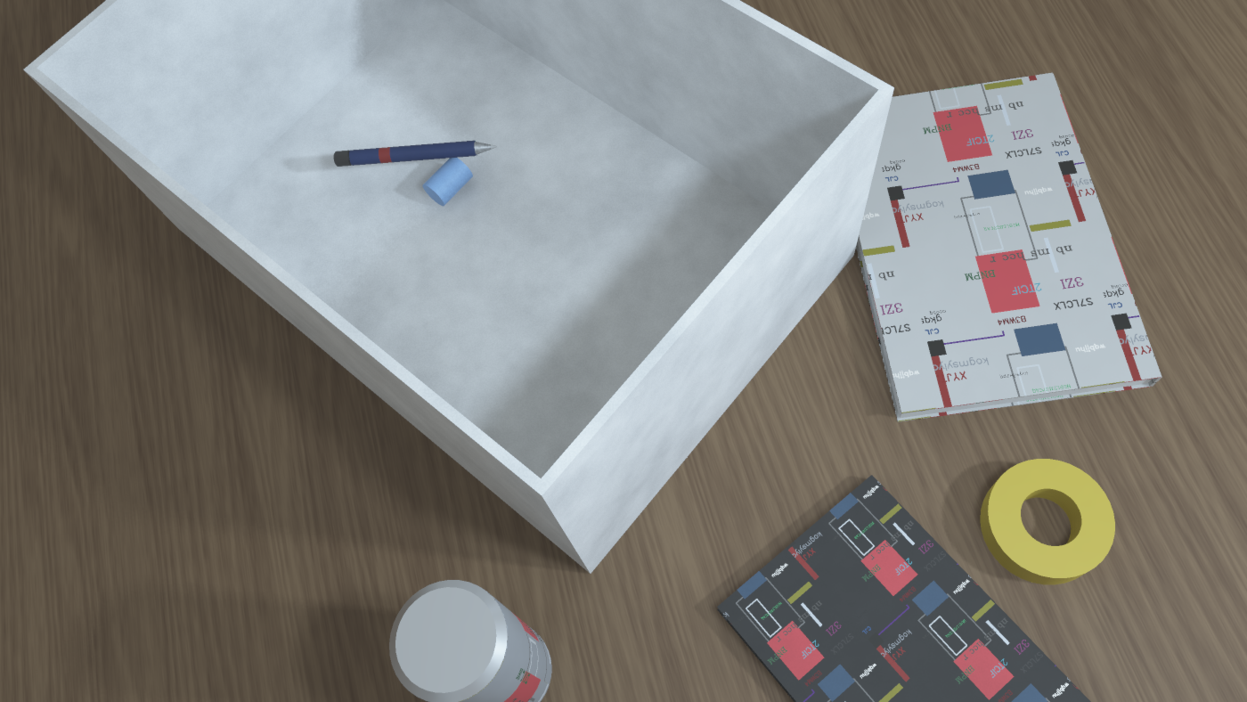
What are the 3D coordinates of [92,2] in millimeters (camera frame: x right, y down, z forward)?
(-417, -273, 798)

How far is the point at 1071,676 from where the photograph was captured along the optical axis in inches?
21.27

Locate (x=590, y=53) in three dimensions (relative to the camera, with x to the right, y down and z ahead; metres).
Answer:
(-0.022, -0.196, 0.670)

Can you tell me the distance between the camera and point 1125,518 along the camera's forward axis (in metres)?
0.57

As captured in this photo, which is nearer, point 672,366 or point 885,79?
point 672,366

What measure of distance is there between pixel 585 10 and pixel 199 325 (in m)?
0.33

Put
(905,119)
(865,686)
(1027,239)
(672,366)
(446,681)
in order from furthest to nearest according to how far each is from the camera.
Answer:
(905,119) → (1027,239) → (865,686) → (672,366) → (446,681)

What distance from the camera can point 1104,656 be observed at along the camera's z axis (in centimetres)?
54.3

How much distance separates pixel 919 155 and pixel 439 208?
0.32 metres

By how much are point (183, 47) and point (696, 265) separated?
0.34m

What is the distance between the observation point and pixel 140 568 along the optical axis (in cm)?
61.1

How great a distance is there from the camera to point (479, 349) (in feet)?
2.12

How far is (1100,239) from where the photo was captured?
2.040 feet

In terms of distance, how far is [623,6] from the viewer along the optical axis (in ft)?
1.95

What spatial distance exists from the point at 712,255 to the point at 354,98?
289 millimetres

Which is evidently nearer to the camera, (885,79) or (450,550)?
(450,550)

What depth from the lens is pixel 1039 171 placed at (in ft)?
2.11
